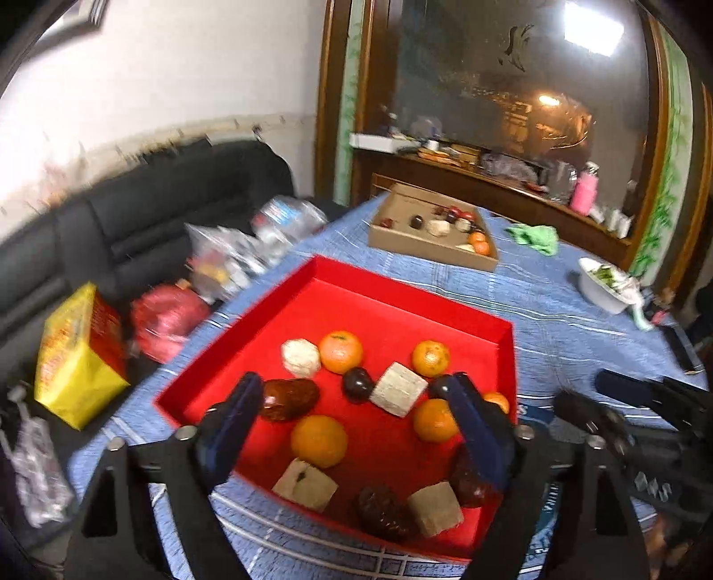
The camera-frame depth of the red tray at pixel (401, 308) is 301 millimetres.
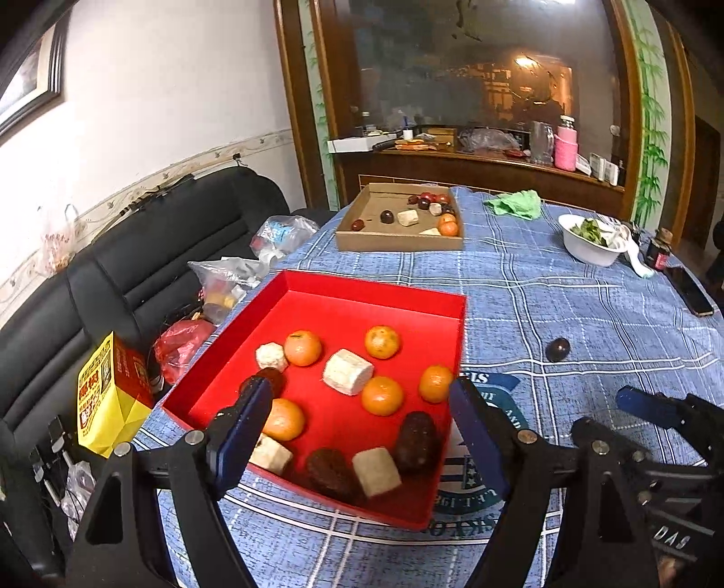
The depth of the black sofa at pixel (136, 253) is 762 millimetres.
